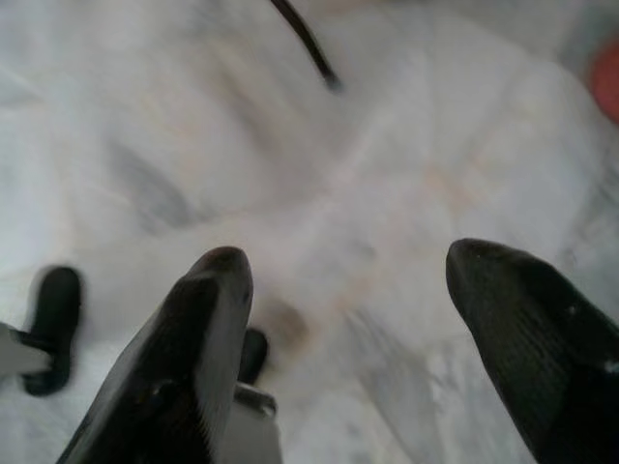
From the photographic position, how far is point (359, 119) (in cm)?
76.7

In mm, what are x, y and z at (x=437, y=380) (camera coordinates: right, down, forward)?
(225, 268, 689)

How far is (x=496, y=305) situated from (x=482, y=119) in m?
0.87

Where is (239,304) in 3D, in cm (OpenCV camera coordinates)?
(-1.5, 1.6, 8.5)

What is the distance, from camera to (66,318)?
60.3 centimetres

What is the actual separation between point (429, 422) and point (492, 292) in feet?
2.32

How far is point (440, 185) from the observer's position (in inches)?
30.19

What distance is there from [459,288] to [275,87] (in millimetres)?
700

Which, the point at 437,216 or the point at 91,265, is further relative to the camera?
the point at 437,216

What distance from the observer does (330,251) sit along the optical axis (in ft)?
2.25

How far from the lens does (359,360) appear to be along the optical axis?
26.59 inches

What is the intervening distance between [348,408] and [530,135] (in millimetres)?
686

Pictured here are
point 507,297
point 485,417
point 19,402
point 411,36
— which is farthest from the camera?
point 411,36

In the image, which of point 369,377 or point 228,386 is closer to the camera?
point 228,386

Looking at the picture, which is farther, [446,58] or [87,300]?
[446,58]

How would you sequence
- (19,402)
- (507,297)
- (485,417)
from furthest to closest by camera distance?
(485,417) > (19,402) > (507,297)

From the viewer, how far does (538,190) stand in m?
0.84

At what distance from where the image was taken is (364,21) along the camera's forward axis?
2.745 ft

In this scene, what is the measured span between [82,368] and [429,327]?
578 millimetres

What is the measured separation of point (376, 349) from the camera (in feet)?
2.23

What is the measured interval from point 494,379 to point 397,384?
65.5 cm

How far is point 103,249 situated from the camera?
2.094 feet

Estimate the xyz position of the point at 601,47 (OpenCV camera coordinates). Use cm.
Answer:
(66.0, -41.0, 88.8)
